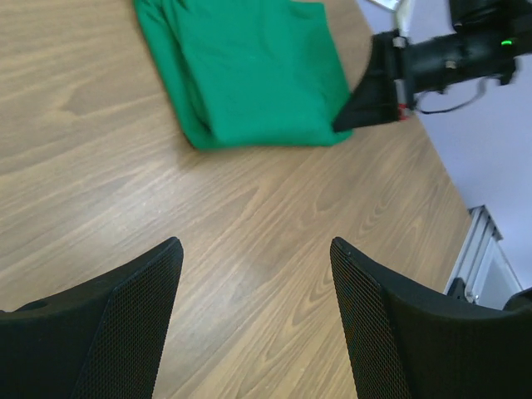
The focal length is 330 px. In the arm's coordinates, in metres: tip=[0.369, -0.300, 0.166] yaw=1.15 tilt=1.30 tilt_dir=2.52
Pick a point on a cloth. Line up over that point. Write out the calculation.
Cloth: pixel (250, 68)
Going straight down, the gripper lands at: (153, 275)
Offset right in the picture ~ 0.075 m
Offset up in the picture ~ 0.235 m
Picture right, in the arm's axes = (cos(yaw), sin(yaw)) = (cos(1.15), sin(1.15)) = (0.408, 0.913)
Picture up, in the arm's axes = (-sin(yaw), cos(yaw)) = (-0.913, 0.408)
Move = offset right * picture right + offset up * picture up = 0.075 * (0.408, 0.913) + 0.235 * (-0.913, 0.408) = (-0.184, 0.164) m
Goal = tip + move = (0.369, -0.300) + (-0.184, 0.164) = (0.185, -0.136) m
Distance to move = sqrt((-0.184)**2 + 0.164**2) = 0.246 m
Already lined up (within 0.02 m)? 0.246 >= 0.02, so no
